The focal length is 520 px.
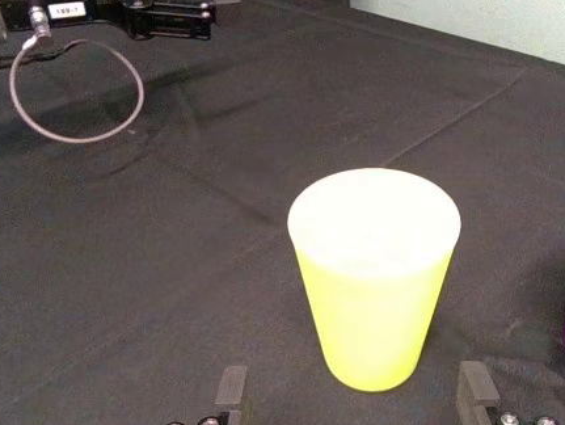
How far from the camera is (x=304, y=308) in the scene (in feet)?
0.88

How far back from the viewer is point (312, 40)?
580 millimetres

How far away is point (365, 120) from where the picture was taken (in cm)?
42.4

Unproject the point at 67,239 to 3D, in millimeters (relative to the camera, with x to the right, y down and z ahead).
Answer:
(-135, 17, 335)

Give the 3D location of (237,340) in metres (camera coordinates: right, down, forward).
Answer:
(-0.022, 0.063, 0.258)

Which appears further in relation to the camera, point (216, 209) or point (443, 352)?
point (216, 209)

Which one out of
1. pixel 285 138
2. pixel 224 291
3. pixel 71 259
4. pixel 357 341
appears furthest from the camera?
pixel 285 138

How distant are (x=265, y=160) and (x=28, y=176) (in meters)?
0.18

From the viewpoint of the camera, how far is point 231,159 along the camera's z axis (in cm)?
39.3

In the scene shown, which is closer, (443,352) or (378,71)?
(443,352)

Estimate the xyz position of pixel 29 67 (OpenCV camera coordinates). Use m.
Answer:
(-0.271, -0.156, 0.575)

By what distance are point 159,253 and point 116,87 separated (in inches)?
10.42

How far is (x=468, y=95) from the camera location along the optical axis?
1.449 ft

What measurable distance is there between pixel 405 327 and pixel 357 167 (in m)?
0.19

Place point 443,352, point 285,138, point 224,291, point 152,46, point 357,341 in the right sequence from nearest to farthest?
point 357,341
point 443,352
point 224,291
point 285,138
point 152,46

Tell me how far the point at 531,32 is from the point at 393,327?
72.8cm

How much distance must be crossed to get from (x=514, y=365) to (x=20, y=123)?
440mm

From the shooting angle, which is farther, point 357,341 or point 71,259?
point 71,259

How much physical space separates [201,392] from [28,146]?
0.30 m

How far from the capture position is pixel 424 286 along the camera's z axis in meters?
0.18

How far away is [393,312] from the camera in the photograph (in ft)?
0.60

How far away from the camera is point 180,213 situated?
345mm

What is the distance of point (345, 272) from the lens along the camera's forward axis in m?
0.17
